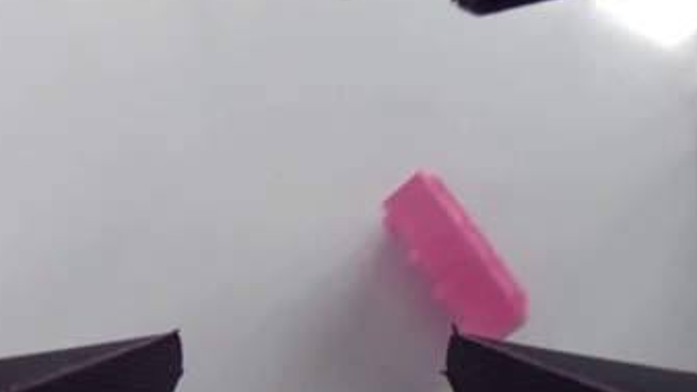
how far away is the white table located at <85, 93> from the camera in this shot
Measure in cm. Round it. 21cm
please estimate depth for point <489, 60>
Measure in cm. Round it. 23cm
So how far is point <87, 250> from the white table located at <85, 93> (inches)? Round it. 3in
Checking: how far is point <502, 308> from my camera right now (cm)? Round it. 16cm
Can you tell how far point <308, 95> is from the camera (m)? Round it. 0.21m
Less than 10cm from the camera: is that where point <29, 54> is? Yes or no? no
